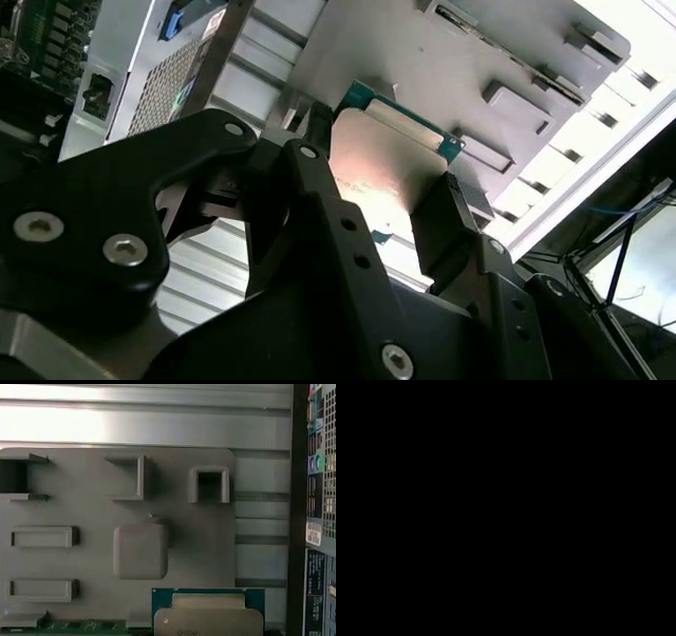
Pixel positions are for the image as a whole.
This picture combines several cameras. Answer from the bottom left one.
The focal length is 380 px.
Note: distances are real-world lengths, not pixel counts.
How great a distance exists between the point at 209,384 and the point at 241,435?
0.183ft

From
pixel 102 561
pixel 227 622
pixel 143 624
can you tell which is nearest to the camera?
pixel 227 622

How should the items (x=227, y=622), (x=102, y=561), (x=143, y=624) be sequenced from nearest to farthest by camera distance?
(x=227, y=622)
(x=143, y=624)
(x=102, y=561)

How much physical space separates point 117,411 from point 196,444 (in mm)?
79

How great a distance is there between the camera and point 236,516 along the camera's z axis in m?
0.35

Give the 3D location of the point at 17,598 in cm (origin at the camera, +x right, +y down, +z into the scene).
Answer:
(-13.1, 7.7, 34.8)

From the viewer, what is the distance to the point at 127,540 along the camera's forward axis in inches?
8.33

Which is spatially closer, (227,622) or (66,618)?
(227,622)

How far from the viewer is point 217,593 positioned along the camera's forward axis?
15.7 cm

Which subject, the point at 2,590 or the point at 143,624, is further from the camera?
the point at 2,590

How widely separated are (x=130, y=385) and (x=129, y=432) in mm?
44

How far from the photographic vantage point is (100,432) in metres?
0.36

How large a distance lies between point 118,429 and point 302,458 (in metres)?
0.17

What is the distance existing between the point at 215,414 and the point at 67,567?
0.19 metres

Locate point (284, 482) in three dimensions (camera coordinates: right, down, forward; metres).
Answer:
(0.109, -0.026, 0.349)

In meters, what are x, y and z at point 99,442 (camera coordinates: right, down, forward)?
(-0.063, -0.063, 0.357)

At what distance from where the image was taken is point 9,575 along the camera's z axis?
0.36m

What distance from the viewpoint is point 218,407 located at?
1.147ft

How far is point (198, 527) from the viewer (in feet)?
1.14

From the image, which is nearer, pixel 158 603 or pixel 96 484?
pixel 158 603

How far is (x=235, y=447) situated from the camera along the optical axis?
0.35 m

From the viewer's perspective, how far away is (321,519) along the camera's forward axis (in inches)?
11.64

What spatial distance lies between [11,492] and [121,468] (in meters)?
0.10
